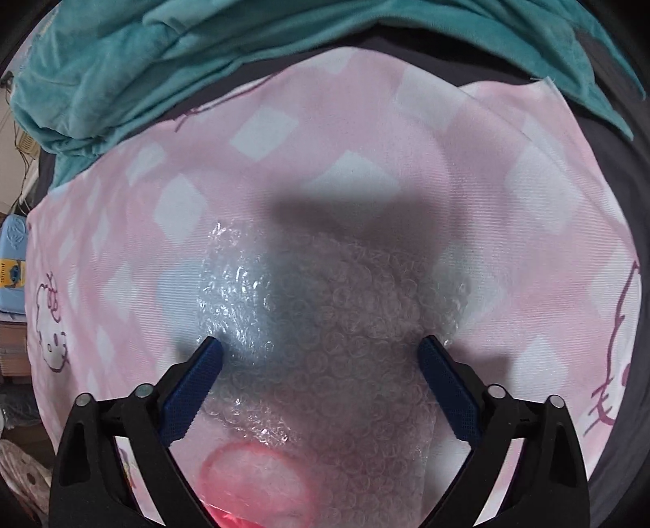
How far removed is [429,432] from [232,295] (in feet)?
0.370

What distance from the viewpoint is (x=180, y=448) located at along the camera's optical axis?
4.38 inches

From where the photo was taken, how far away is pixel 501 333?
0.287ft

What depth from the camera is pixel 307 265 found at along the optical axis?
0.105m

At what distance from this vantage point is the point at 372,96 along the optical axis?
0.338 feet

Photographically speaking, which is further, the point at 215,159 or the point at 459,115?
the point at 215,159

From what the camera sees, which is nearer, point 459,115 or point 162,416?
point 162,416

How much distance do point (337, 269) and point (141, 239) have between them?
0.124 meters

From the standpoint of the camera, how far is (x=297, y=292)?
106 millimetres

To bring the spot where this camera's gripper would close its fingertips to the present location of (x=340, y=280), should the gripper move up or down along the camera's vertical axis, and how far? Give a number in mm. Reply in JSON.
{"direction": "up", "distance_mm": 33}

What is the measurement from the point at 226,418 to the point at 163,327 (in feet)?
0.198

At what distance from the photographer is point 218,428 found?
4.21 inches

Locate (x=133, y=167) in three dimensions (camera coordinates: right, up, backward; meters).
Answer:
(-0.149, 0.083, -0.145)

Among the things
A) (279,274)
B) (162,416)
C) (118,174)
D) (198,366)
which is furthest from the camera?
(118,174)

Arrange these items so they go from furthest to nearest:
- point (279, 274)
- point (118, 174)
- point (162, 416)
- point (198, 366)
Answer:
point (118, 174)
point (279, 274)
point (198, 366)
point (162, 416)

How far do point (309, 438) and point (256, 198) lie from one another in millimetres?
118

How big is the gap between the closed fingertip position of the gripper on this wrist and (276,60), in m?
0.196

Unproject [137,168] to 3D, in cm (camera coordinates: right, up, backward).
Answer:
(-14.2, 8.0, -14.3)

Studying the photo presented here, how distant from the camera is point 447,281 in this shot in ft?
0.311

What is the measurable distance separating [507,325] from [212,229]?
14.8 centimetres

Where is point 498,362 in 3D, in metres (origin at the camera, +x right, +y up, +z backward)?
(0.080, -0.041, -0.086)

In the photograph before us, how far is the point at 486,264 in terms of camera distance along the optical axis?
0.091 meters

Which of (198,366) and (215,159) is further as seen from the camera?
(215,159)

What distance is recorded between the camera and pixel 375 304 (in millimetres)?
100

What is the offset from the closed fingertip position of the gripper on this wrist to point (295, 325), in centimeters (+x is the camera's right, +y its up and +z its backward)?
(-1.2, 1.4, 2.4)

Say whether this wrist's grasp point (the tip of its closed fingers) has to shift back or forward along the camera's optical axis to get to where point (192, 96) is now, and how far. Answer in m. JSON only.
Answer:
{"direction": "forward", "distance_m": 0.024}
